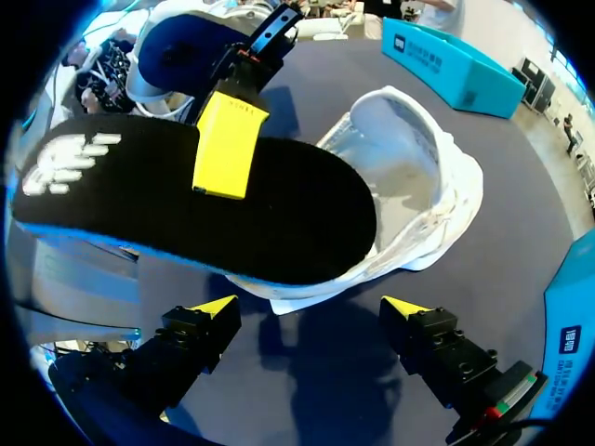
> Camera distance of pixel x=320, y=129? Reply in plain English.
Looking through the camera, pixel x=320, y=129 is about 272 millimeters away.
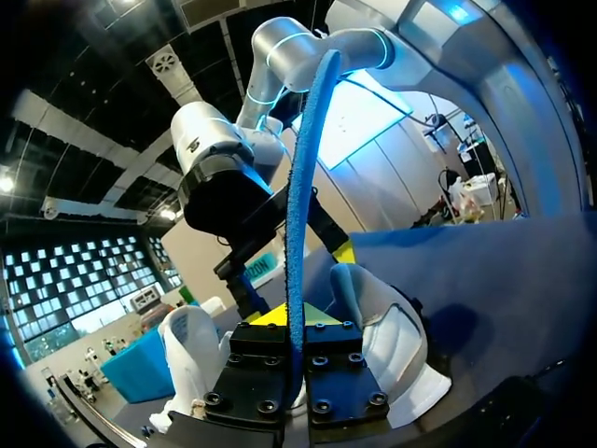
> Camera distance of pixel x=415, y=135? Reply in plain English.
Looking through the camera, pixel x=415, y=135 is about 2112 millimeters away.
